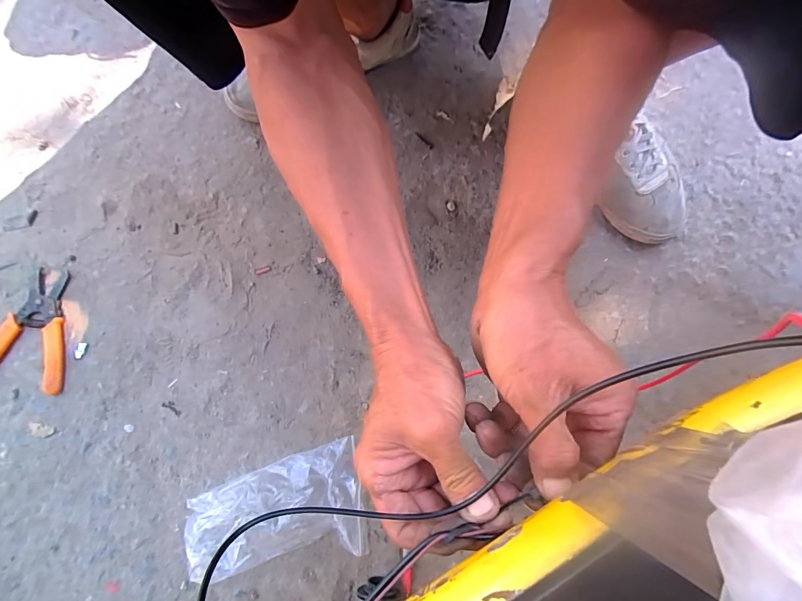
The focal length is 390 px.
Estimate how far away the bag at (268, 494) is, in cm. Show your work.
Edges: (184, 526), (361, 495)
Physical size ≈ 19.1 cm
Size in the image = √((361 - 184)² + (526 - 495)²) = 180 px
Distance = focal length × physical size / size in the image = 390 × 19.1 / 180 = 41.4 cm
